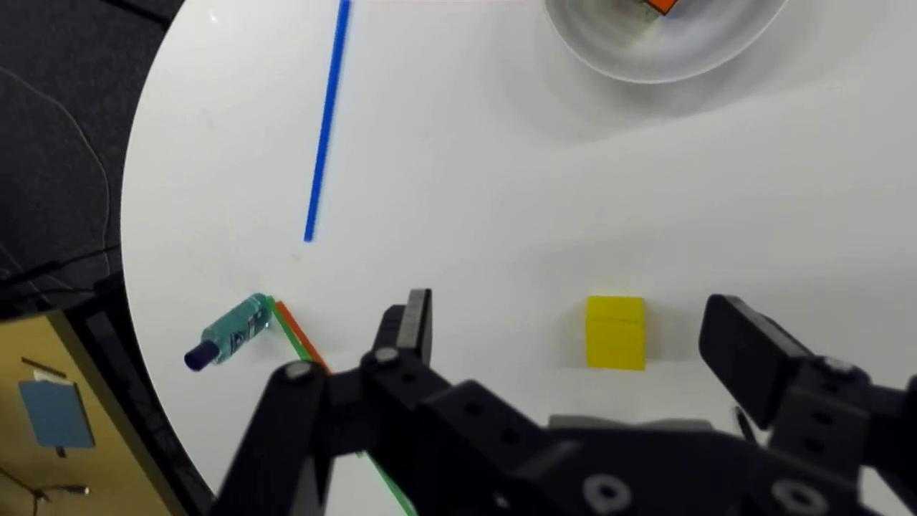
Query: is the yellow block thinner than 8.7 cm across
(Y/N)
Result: Y
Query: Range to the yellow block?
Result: 43.4 cm
